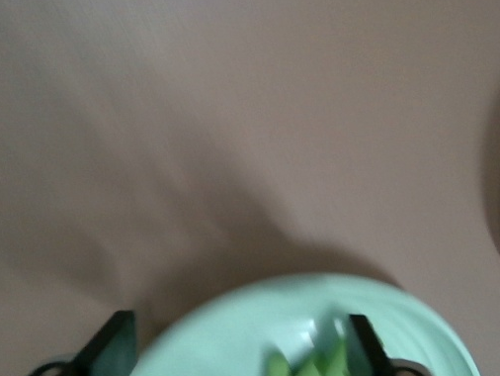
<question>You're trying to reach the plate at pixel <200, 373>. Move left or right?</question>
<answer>left</answer>
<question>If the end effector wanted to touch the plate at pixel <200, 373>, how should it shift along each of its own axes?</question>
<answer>left 2.1 cm / down 2.7 cm / forward 1.5 cm</answer>
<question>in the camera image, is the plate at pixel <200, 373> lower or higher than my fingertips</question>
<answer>lower</answer>
